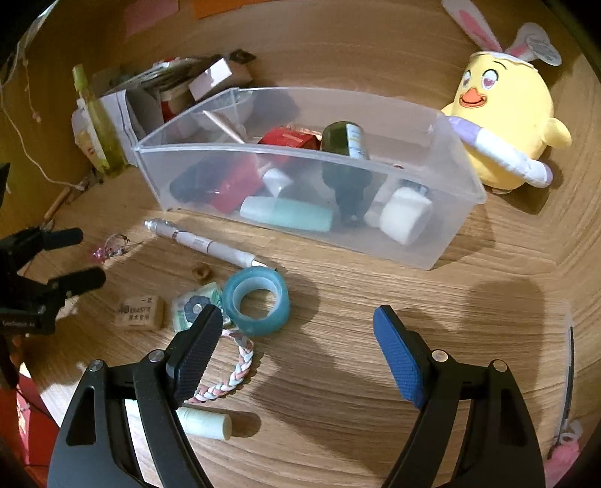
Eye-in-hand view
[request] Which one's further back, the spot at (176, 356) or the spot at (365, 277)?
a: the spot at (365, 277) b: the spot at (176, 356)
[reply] a
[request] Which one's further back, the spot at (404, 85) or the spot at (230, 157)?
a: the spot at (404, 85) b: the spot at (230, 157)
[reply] a
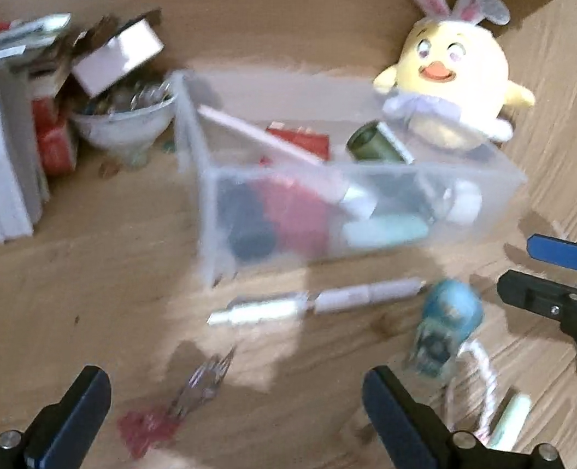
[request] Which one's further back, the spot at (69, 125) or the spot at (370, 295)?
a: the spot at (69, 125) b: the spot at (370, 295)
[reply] a
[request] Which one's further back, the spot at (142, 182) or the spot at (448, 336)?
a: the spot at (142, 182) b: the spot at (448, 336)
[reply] a
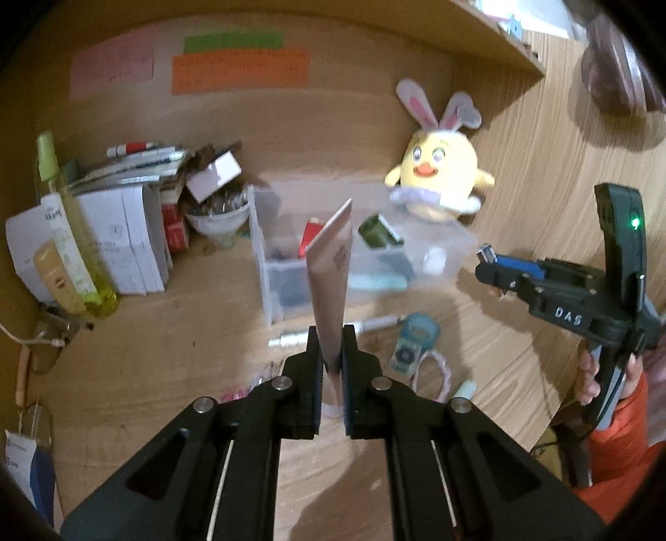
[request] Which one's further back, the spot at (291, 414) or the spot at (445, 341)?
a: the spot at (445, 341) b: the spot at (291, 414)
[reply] a
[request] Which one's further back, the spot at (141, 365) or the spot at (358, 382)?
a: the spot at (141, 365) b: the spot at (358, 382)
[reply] a
